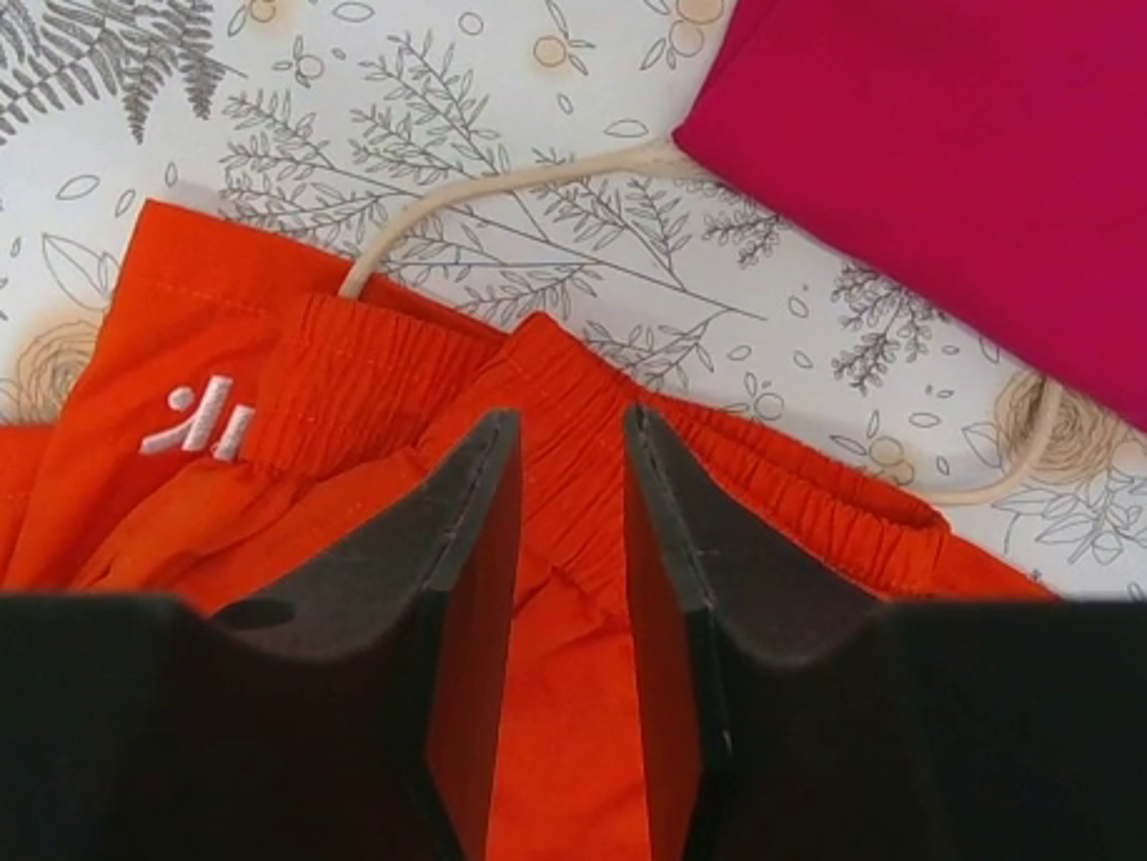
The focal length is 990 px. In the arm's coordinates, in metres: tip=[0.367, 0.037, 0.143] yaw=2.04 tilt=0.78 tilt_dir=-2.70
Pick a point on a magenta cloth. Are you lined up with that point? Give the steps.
Magenta cloth: pixel (1048, 61)
Spot straight below the gripper: (567, 341)
Offset right in the image ≈ 0.120 m
Offset up in the image ≈ 0.069 m
Image right, in the arm's axes = (cos(yaw), sin(yaw)) = (cos(2.04), sin(2.04)) = (-0.452, 0.892)
Image up, in the arm's axes = (-sin(yaw), cos(yaw)) = (-0.892, -0.452)
Move = offset right × image right + offset up × image up = 0.120 × (-0.452, 0.892) + 0.069 × (-0.892, -0.452) = (-0.116, 0.076) m
Target = tip + move = (0.367, 0.037) + (-0.116, 0.076) = (0.251, 0.113) m
Length of the move = √((-0.116)² + 0.076²) = 0.139 m
Lined up (within 0.02 m)? 0.139 ≥ 0.02, so no
